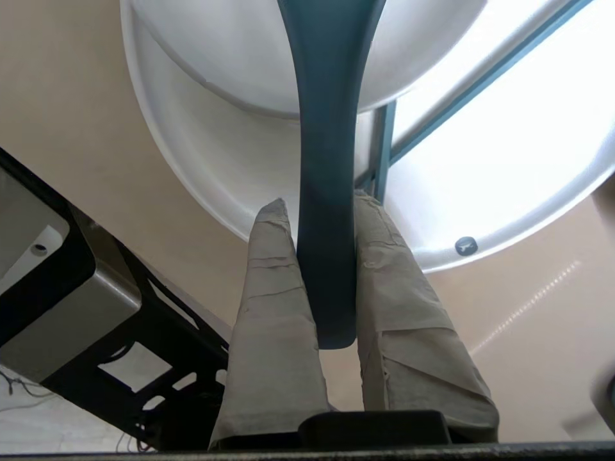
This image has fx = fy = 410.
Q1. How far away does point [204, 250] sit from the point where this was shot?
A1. 9.9 inches

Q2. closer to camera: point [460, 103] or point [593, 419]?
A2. point [460, 103]

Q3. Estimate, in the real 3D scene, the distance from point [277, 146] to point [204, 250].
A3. 3.4 inches

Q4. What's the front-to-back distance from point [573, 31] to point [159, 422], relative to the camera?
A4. 9.6 inches

